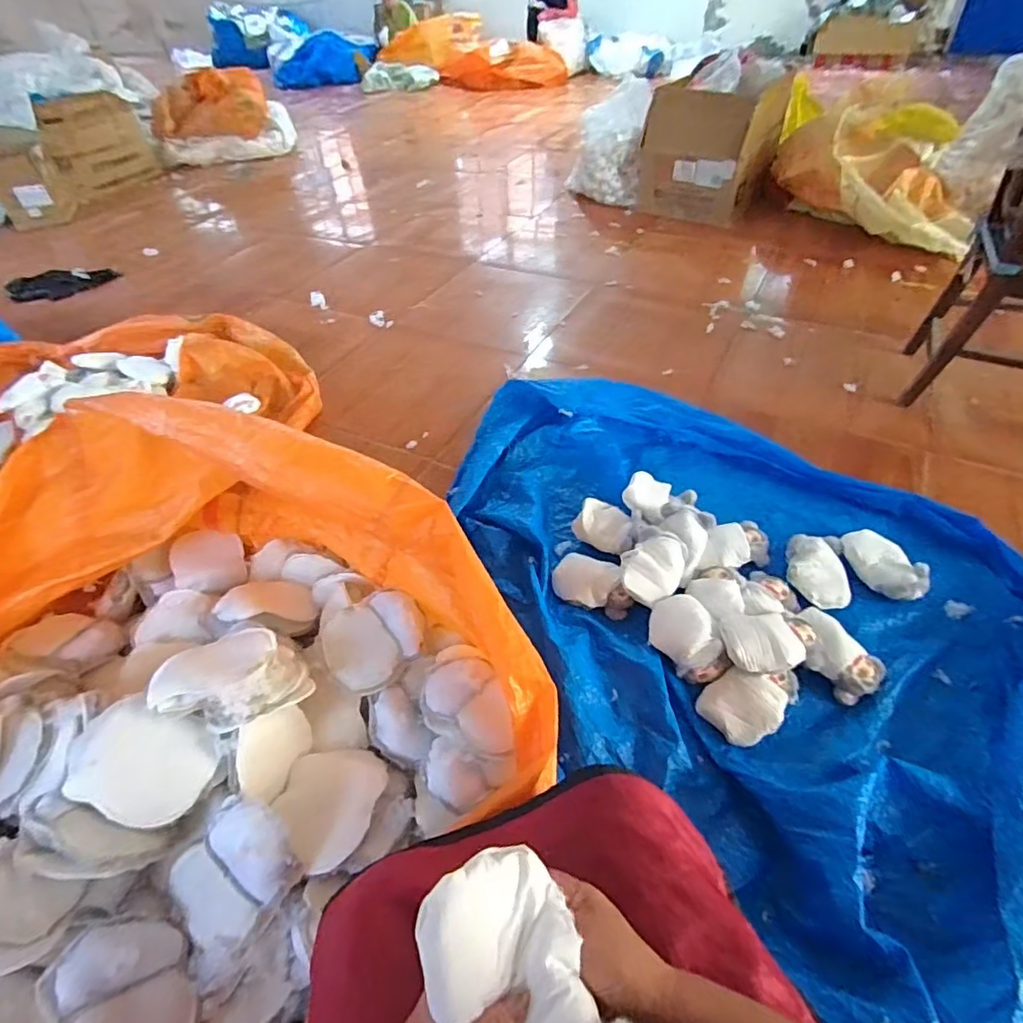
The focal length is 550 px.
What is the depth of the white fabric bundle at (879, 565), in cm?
120.7
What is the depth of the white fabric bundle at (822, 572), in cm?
118.8
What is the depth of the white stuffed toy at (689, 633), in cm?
107.2
